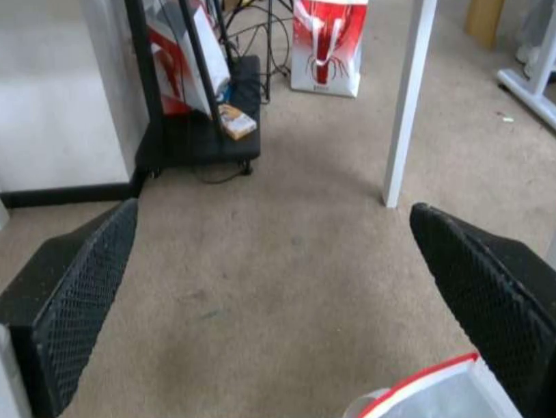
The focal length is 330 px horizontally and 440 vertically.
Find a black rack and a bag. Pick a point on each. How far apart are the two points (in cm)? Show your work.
Black rack: at (180, 140), depth ~ 112.0 cm
Bag: at (328, 15), depth ~ 126.7 cm
Gap across the image ~ 66.2 cm
Depth gap = 126.7 - 112.0 = 14.7 cm
Straight-line distance = sqrt(gap across the image**2 + depth gap**2) = sqrt(66.2**2 + 14.7**2) = 67.8 cm
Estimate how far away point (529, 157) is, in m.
1.03
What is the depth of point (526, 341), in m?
0.07
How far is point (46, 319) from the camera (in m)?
0.07
